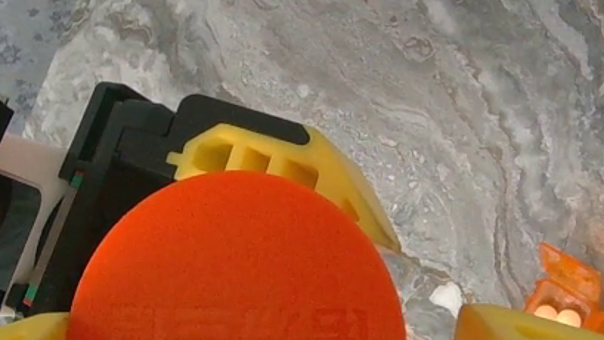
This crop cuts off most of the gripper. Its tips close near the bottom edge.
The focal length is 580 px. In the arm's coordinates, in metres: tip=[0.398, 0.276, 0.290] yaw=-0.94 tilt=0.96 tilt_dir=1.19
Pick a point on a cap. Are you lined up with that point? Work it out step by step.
Cap: at (235, 333)
Where the gripper would land if lowered vertically: (268, 336)
Offset right in the picture ≈ 0.004 m
Offset up in the picture ≈ 0.000 m
Picture right, in the arm's axes = (cos(yaw), sin(yaw)) = (cos(-0.94), sin(-0.94)) = (0.590, -0.808)
Picture up, in the arm's axes = (-sin(yaw), cos(yaw)) = (0.808, 0.590)
Move = offset right × picture right + offset up × picture up = 0.004 × (0.590, -0.808) + 0.000 × (0.808, 0.590) = (0.002, -0.003) m
Target = tip + move = (0.398, 0.276) + (0.002, -0.003) = (0.400, 0.273) m
Distance to move = √(0.002² + (-0.003)²) = 0.004 m
Lined up (within 0.02 m)? 0.004 < 0.02, so yes
